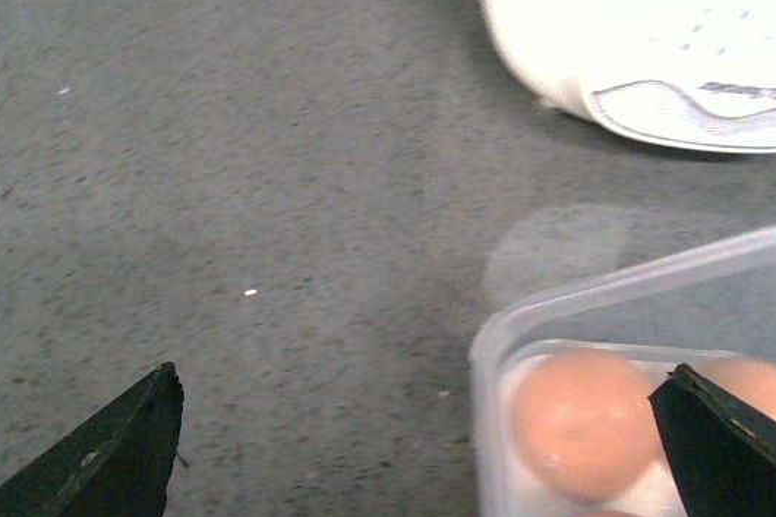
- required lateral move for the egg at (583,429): Right
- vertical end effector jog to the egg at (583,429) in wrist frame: 48 millimeters down
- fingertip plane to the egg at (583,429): 36 millimeters
